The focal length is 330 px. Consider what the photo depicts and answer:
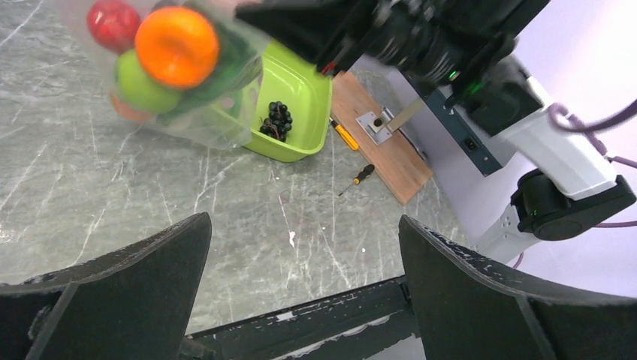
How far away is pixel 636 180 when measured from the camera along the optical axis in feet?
2.258

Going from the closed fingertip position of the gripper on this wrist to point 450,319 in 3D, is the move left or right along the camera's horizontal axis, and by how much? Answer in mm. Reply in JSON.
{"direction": "right", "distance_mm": 44}

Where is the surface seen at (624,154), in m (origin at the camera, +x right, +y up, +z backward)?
(0.671, 0.060, -0.702)

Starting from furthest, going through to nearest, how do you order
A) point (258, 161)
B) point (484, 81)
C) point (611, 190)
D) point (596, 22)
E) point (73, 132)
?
point (596, 22) > point (258, 161) > point (73, 132) > point (611, 190) > point (484, 81)

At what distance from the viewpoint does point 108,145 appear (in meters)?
0.528

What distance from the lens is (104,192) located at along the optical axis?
1.606ft

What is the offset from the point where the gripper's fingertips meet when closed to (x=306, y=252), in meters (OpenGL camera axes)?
(-0.015, -0.119, -0.483)

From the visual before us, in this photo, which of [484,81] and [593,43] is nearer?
[484,81]

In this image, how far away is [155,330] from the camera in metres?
0.098

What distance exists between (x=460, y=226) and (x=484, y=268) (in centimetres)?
97.2

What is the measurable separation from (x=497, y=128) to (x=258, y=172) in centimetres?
45.6

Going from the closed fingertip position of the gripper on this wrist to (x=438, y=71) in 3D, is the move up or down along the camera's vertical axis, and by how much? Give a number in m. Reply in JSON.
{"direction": "up", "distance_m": 0.117}

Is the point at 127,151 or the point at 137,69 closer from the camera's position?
the point at 137,69

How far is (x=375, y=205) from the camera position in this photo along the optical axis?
0.809 meters

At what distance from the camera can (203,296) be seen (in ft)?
1.615

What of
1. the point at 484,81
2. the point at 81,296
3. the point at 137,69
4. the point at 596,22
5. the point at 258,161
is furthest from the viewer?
the point at 596,22

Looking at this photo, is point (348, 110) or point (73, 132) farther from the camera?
point (348, 110)

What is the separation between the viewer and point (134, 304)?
86 mm

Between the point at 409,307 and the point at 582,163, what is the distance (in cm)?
45.0

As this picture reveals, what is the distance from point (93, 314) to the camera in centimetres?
7.1

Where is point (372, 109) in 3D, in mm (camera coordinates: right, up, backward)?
(171, 223, -1002)

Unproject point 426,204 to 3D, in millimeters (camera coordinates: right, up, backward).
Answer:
(312, -64, -931)

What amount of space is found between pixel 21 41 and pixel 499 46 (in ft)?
2.331

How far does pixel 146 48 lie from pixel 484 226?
0.950 m

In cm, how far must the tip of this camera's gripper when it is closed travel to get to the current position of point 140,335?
7.8

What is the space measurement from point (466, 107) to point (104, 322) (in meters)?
0.325

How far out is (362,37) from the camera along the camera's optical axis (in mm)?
253
